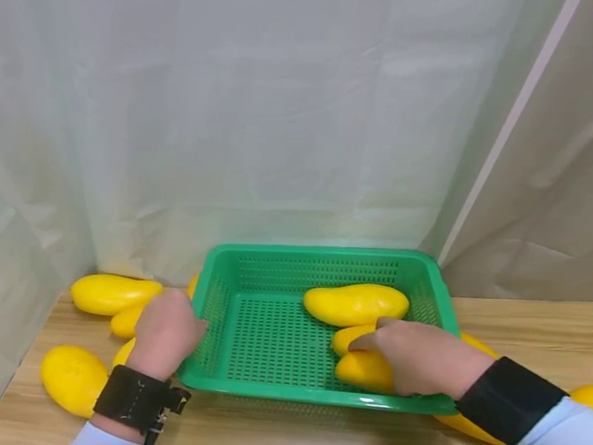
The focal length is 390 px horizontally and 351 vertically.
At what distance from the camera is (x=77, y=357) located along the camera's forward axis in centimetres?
50.0

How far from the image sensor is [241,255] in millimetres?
638

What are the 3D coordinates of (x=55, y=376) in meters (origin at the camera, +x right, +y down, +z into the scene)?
(-0.327, 0.232, 0.478)

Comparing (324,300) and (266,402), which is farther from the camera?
(324,300)

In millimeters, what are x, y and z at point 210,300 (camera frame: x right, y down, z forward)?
(-132, 134, 590)

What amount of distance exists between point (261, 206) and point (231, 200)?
45 mm

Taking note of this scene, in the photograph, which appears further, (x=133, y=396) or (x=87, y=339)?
(x=87, y=339)

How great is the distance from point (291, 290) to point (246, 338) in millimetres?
126

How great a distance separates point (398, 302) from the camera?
61.9cm

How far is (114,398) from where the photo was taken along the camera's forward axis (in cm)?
34.6

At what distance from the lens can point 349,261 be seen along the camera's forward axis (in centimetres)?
64.3

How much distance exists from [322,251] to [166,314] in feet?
0.916

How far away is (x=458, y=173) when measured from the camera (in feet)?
1.792

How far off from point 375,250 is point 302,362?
8.68 inches

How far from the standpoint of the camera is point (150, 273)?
66.2 centimetres

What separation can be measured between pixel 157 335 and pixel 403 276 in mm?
401

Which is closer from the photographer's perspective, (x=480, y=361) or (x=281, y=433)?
(x=480, y=361)

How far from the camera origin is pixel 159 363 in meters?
0.374

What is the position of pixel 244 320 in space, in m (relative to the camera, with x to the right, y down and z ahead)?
(-0.085, 0.179, 0.633)

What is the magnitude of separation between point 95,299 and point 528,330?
0.686 metres

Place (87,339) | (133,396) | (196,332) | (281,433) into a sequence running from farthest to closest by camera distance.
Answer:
1. (87,339)
2. (281,433)
3. (196,332)
4. (133,396)

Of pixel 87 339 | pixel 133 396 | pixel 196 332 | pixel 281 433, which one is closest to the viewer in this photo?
pixel 133 396

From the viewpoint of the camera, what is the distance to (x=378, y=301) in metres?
0.608
